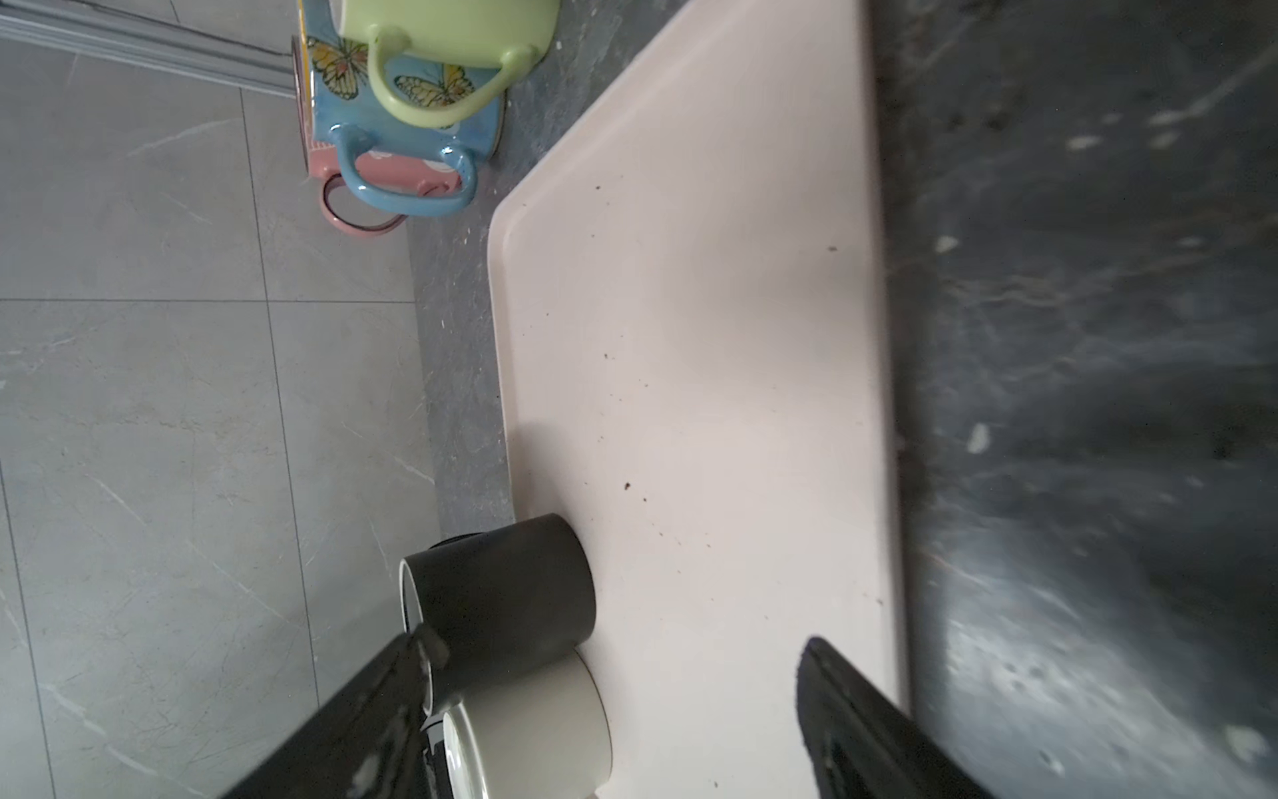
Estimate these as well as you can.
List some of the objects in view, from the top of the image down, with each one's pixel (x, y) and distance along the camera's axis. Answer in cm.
blue butterfly mug: [347, 115], 27.0 cm
pink mug: [420, 177], 37.9 cm
white tray: [687, 292], 18.0 cm
black mug: [502, 604], 24.6 cm

